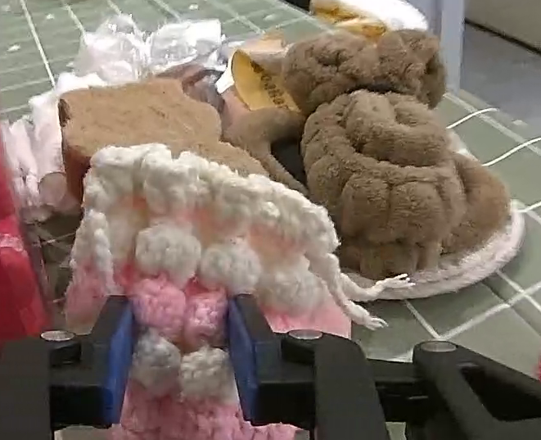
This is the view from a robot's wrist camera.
Is the spot at (176,0) or is the spot at (205,340) the farther one from the camera? Tell me briefly.

The spot at (176,0).

The spot at (438,265) is how far from the spot at (176,0)? No need to be exact. Tell me briefly.

Close to 0.51 meters.

What's the distance from my viewpoint to the spot at (371,2)? No need to be exact. Tell me briefly.

About 1.07 meters.

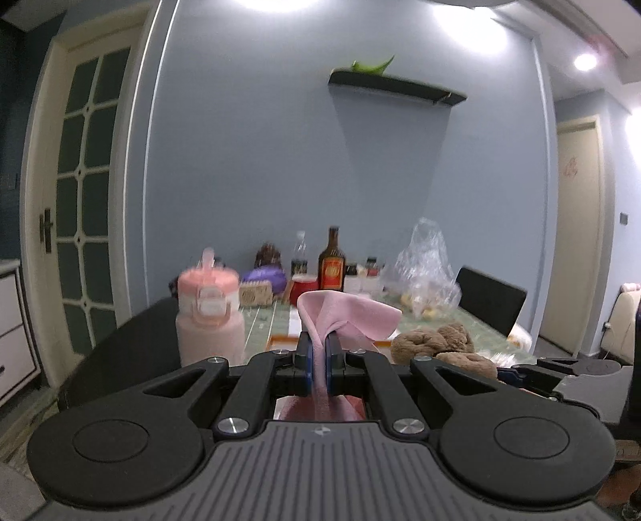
Is the spot at (524,461) or is the spot at (322,406) the farther one from the camera? Tell me briefly.

The spot at (322,406).

The spot at (524,461) is how far from the spot at (151,196)? No need to be exact. Tell me briefly.

Close to 1.35 meters.

What's the distance from my viewpoint to the spot at (562,253)? No need to be exact. Tell me briefly.

About 2.18 meters.

